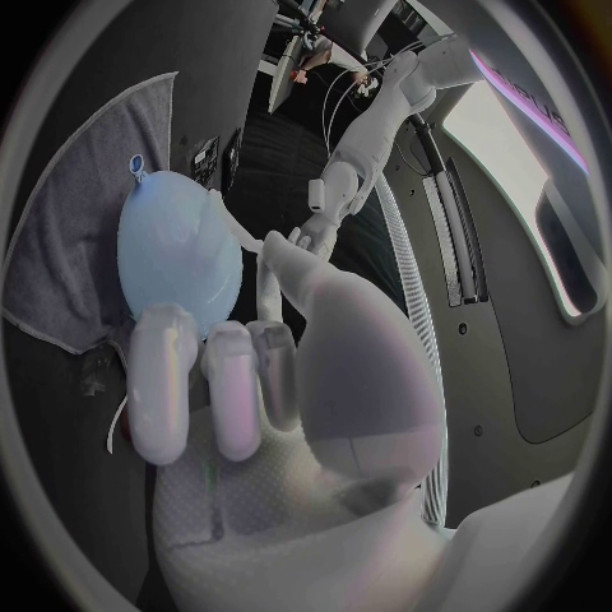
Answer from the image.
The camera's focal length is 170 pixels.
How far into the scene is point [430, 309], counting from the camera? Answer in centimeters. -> Roughly 133.1 cm from the viewpoint.
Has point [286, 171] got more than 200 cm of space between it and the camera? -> No.
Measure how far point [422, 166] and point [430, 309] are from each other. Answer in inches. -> I'd say 56.9 in.
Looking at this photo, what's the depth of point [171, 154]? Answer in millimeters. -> Looks like 195 mm.
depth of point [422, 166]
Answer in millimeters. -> Roughly 1526 mm from the viewpoint.
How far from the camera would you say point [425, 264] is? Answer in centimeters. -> The camera is 145.2 cm from point [425, 264].
